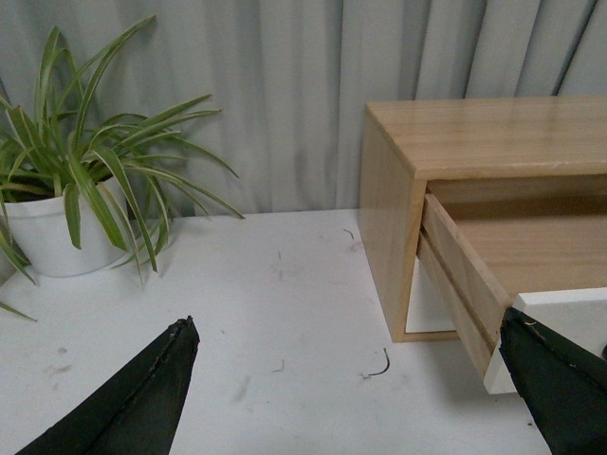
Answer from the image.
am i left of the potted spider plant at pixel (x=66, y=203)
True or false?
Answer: False
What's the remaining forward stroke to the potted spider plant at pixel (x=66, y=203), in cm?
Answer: 29.0
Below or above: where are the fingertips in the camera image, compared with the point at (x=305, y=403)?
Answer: Above
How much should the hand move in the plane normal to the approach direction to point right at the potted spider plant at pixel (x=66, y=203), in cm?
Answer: 26.4 to the left, 10.6 down
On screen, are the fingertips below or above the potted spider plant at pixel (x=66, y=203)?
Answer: Below
